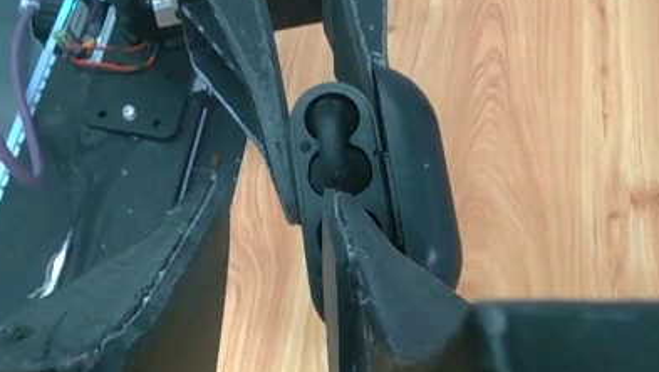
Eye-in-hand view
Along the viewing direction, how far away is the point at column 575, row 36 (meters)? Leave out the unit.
0.550
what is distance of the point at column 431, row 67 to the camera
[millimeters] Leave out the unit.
536
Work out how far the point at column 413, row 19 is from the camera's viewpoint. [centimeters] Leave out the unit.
55.0
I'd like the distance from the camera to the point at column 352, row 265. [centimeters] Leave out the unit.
10.0
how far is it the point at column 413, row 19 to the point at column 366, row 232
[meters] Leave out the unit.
0.459
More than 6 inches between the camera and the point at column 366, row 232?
Nope.
